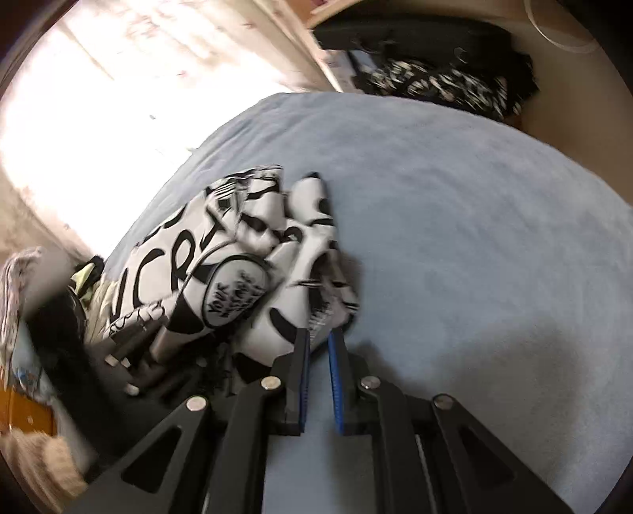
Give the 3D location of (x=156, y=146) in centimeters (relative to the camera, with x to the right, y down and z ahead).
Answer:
(-87.8, -68.0, 96.0)

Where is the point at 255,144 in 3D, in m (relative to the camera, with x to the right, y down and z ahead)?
(-0.153, -0.308, 0.514)

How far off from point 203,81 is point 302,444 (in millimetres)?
1392

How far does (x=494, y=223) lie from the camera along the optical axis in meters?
0.140

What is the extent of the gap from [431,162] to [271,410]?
0.768 feet

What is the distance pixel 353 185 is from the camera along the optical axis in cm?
23.5

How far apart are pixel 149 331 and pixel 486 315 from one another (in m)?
0.208

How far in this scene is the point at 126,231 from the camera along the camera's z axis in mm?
1141

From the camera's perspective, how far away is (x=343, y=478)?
0.337 ft

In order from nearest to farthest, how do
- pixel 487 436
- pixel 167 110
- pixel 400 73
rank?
pixel 487 436, pixel 400 73, pixel 167 110

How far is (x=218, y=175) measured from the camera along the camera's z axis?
53.1cm

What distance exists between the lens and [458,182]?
17.1 cm

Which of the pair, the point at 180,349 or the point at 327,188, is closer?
the point at 180,349

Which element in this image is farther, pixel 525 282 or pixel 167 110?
pixel 167 110

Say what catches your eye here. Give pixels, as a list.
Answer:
- yellow-green garment (84, 277)

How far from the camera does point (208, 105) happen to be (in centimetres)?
92.7

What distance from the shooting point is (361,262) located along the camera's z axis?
0.576 ft

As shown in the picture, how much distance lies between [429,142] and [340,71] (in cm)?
101.9
